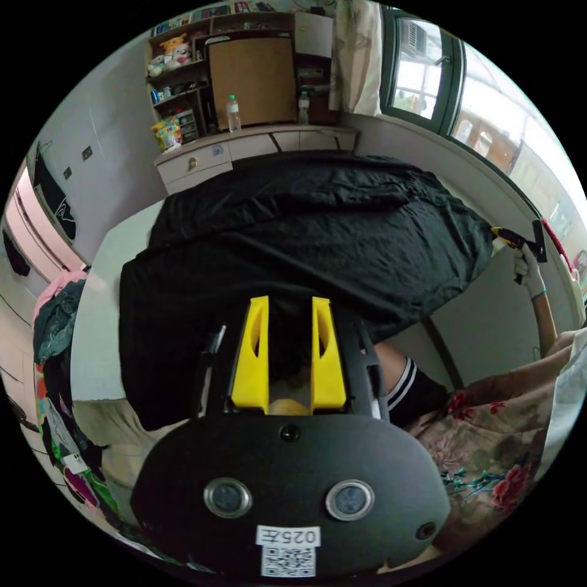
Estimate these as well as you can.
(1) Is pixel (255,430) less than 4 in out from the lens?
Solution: Yes.
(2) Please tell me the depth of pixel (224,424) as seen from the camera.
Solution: Approximately 2 in.
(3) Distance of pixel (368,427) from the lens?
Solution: Approximately 2 in.
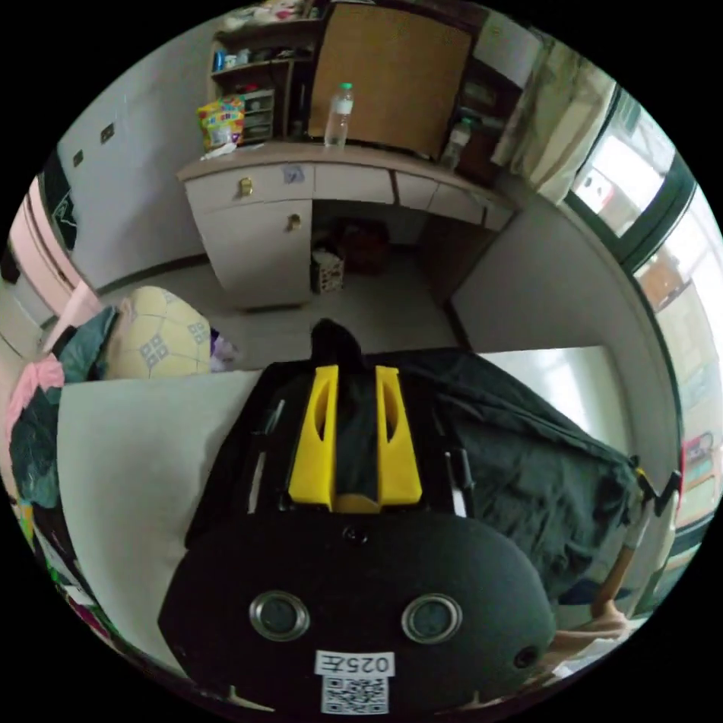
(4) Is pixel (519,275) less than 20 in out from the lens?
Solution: No.
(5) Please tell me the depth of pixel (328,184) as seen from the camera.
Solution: Approximately 25 in.
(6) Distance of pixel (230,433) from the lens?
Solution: Approximately 7 in.
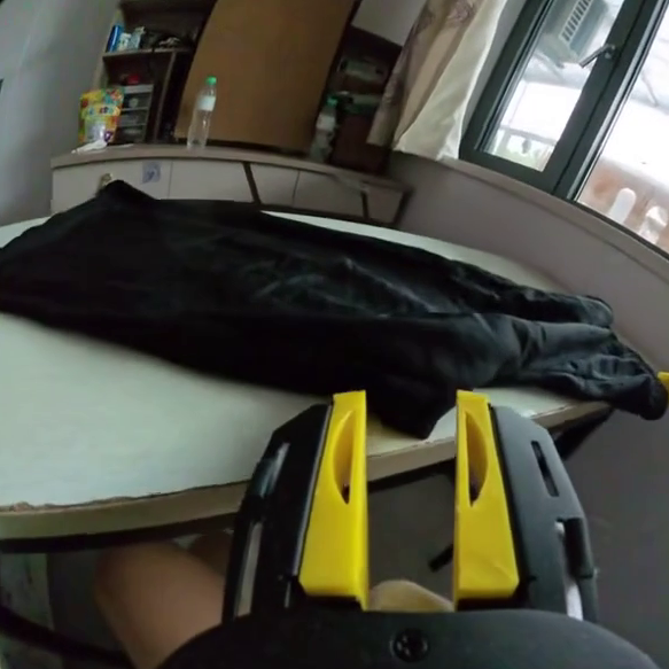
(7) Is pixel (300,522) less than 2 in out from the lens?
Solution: No.
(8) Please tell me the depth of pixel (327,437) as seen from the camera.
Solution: Approximately 4 in.
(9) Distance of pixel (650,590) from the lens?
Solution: Approximately 15 in.
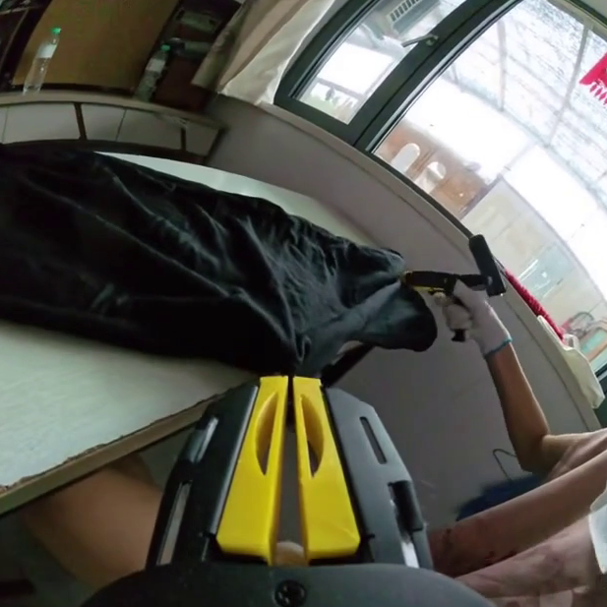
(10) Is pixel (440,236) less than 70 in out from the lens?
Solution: Yes.
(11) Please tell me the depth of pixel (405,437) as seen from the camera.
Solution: Approximately 37 in.
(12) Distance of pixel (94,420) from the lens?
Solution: Approximately 5 in.
